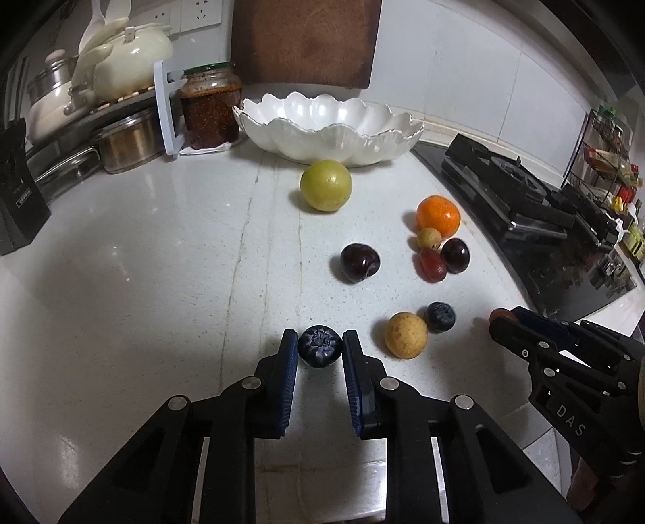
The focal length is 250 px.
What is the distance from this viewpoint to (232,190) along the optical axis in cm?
25.1

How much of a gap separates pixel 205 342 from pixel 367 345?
9.9cm

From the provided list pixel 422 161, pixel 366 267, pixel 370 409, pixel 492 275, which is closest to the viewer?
pixel 370 409

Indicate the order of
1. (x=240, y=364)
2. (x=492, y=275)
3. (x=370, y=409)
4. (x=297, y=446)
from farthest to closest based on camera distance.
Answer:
(x=492, y=275) > (x=240, y=364) > (x=297, y=446) > (x=370, y=409)

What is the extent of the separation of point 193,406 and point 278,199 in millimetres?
214

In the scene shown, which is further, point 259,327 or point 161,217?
point 161,217

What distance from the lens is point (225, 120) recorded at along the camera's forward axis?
31.0cm

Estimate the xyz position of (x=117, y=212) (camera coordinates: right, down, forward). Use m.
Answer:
(-0.250, -0.076, 0.224)

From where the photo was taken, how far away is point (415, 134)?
0.26 m

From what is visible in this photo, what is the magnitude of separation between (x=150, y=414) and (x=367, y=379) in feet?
0.40

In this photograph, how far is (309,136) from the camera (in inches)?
9.17

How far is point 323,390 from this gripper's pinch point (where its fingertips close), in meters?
0.03

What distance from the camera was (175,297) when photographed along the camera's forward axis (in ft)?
0.51

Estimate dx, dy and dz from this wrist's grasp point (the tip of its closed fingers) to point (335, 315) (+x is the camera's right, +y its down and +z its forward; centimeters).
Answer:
(1.0, -0.8, 2.7)

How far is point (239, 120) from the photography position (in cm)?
26.1

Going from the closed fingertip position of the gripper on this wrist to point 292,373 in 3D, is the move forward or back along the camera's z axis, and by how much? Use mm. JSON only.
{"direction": "back", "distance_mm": 38}

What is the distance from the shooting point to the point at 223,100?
0.28m

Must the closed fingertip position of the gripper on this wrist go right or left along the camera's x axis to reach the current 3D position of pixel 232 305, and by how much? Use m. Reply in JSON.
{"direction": "left", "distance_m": 0.057}

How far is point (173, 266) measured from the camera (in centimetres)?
17.3

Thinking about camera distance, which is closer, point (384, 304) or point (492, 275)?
point (384, 304)

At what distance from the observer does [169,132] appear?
27.0 cm

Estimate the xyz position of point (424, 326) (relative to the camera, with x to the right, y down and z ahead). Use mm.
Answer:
(61, 30, 133)

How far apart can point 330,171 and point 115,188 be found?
326 mm

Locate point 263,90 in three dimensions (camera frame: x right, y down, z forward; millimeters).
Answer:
(-112, -370, 392)

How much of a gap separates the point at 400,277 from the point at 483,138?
0.60 m

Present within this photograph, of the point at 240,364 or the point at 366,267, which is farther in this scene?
the point at 366,267

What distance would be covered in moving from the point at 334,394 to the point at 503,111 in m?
0.74
